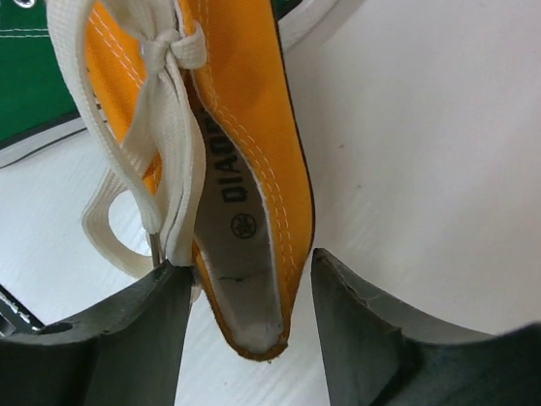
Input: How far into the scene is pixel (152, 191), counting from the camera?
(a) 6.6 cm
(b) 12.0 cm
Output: (b) 12.0 cm
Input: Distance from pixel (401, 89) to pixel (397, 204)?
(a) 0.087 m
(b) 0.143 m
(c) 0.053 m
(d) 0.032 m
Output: (c) 0.053 m
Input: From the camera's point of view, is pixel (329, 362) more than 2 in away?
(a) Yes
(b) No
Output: (a) Yes
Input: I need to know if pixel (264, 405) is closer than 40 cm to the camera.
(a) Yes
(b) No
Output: (a) Yes
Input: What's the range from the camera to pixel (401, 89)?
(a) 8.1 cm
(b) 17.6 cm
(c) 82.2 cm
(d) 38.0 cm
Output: (b) 17.6 cm
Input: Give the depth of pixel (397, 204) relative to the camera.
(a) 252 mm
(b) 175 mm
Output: (b) 175 mm
